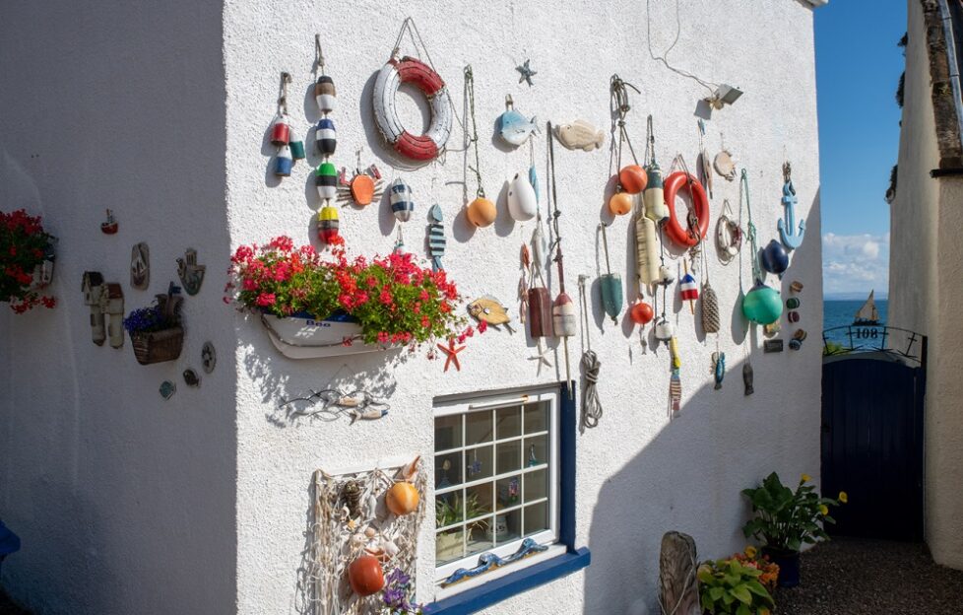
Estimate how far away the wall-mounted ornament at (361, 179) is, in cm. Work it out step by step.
Opposite edges: (360, 149), (360, 208)
Real size ≈ 31.6 cm
Size in pixels = 208 − 149 = 59 px
Focal length ≈ 720 px
Distance from the camera = focal length × real size ÷ size in pixels = 720 × 31.6 ÷ 59 = 385.6 cm
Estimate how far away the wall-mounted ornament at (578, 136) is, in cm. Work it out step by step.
Opposite edges: (553, 134), (605, 138)
Real size ≈ 36.7 cm
Size in pixels = √((605 − 553)² + (138 − 134)²) = 52 px
Distance from the camera = focal length × real size ÷ size in pixels = 720 × 36.7 ÷ 52 = 508.2 cm
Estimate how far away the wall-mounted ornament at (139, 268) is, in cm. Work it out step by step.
Opposite edges: (140, 242), (140, 290)
Real size ≈ 27.5 cm
Size in pixels = 290 − 242 = 48 px
Distance from the camera = focal length × real size ÷ size in pixels = 720 × 27.5 ÷ 48 = 412.5 cm
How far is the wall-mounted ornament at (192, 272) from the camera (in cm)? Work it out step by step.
Opposite edges: (190, 247), (190, 295)
Real size ≈ 24.7 cm
Size in pixels = 295 − 247 = 48 px
Distance from the camera = focal length × real size ÷ size in pixels = 720 × 24.7 ÷ 48 = 370.5 cm
